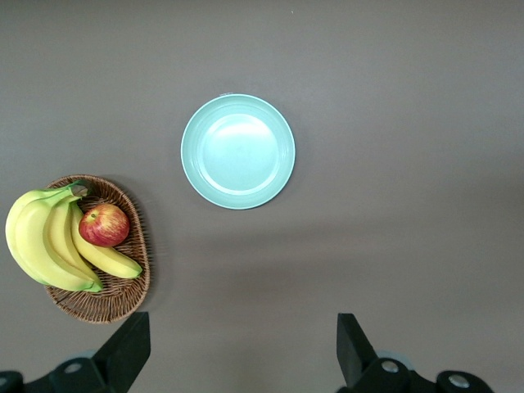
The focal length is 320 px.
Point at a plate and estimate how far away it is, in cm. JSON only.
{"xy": [237, 151], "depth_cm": 56.7}
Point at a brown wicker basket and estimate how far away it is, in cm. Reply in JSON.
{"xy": [123, 295], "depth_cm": 60.1}
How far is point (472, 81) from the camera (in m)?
0.544
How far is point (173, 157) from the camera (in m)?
0.579
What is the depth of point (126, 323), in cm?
13.3
